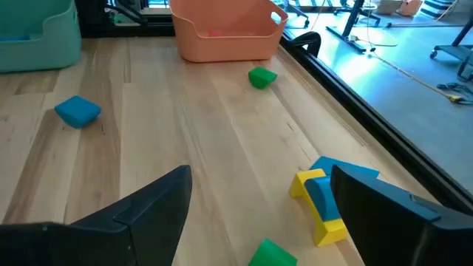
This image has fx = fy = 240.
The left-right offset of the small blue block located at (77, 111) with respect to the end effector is 0.197 meters to the left.
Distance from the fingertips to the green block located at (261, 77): 0.284 meters.
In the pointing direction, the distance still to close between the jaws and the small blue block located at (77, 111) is 0.168 meters.
